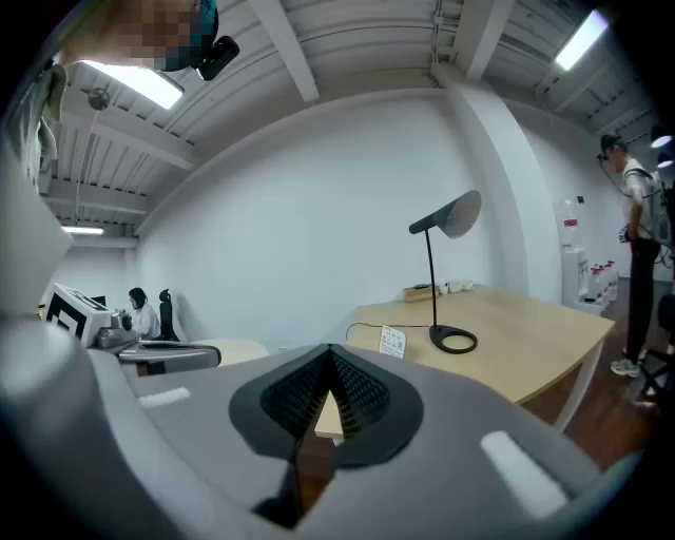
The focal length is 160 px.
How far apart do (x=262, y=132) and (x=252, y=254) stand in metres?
1.254

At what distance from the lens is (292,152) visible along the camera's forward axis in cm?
118.7

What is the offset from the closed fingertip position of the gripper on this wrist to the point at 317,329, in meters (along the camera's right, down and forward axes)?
(-0.141, 0.458, 1.171)

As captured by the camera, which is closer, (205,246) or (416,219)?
(416,219)

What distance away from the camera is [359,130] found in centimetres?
106.5

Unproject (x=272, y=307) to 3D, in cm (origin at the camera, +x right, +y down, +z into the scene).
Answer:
(-56.6, 34.7, 134.9)

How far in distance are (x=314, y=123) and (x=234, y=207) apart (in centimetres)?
108.7

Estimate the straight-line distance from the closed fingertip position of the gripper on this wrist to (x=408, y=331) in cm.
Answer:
65.7

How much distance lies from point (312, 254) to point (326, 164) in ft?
2.466

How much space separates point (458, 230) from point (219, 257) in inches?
73.86

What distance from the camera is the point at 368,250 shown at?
3.775 feet

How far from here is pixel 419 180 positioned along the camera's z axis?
1025 mm

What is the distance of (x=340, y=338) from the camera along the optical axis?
4.081 feet

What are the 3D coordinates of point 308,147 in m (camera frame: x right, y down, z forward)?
(-0.233, -1.047, 1.158)

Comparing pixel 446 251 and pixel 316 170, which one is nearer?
pixel 446 251

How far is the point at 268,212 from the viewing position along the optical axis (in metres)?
1.281

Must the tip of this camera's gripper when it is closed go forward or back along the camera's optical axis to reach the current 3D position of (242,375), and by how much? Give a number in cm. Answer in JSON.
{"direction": "back", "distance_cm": 5.0}

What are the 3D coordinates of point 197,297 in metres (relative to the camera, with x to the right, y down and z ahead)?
(-1.688, 0.357, 1.567)

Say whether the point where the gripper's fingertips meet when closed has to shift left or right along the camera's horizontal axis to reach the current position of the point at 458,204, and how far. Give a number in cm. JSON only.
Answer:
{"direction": "right", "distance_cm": 33.0}

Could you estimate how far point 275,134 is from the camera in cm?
119.7

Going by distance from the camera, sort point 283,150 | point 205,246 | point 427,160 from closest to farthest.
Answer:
point 427,160
point 283,150
point 205,246

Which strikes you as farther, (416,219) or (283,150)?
(283,150)

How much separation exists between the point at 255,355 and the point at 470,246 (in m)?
1.545

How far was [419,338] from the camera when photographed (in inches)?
21.97

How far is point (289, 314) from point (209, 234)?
1.253m

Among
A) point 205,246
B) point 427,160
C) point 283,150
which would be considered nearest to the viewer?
point 427,160

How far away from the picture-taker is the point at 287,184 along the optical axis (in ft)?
4.016
